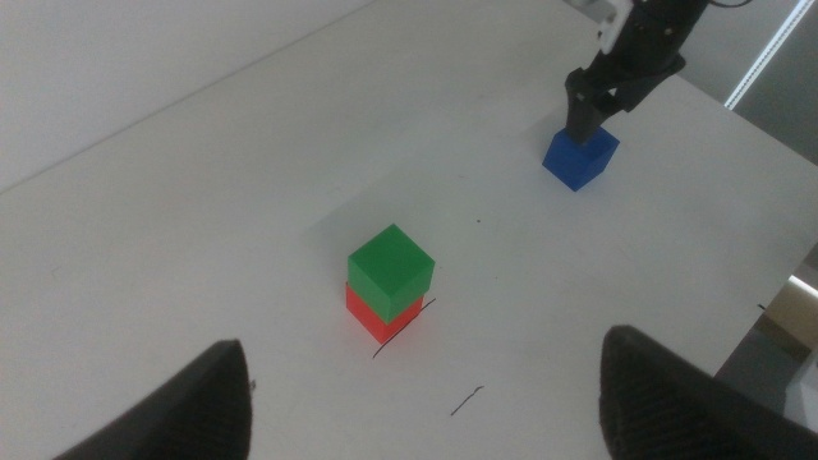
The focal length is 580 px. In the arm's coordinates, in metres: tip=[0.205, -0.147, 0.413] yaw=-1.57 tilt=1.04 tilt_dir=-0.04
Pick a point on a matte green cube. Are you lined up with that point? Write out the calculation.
Matte green cube: pixel (390, 263)
Going straight down, the gripper lands: below the image
Offset right in the image ~ -0.006 m
Offset up in the image ~ 0.207 m
Image right, in the arm's axes = (cos(yaw), sin(yaw)) = (cos(-1.57), sin(-1.57)) = (0.001, -1.000)
Image up, in the arm's axes = (-sin(yaw), cos(yaw)) = (1.000, 0.001)
Move = offset right * image right + offset up * image up = -0.006 * (0.001, -1.000) + 0.207 * (1.000, 0.001) = (0.207, 0.006) m
Goal = tip + move = (0.205, -0.147) + (0.207, 0.006) = (0.412, -0.141) m
Distance to move = sqrt(0.207**2 + 0.006**2) = 0.207 m
Lined up (within 0.02 m)? 0.207 >= 0.02, so no
